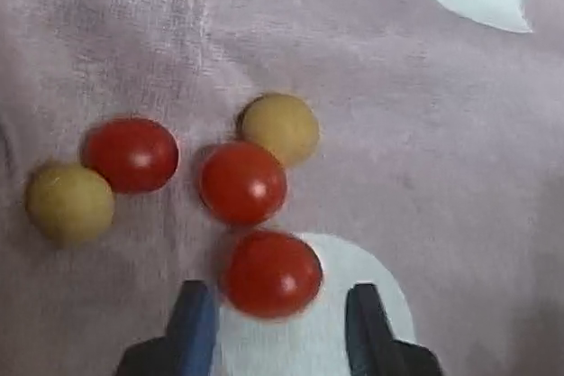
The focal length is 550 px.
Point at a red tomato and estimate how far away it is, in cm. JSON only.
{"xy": [131, 151], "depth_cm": 17.1}
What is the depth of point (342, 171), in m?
0.208
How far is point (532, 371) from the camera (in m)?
0.185
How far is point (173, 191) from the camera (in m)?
0.188
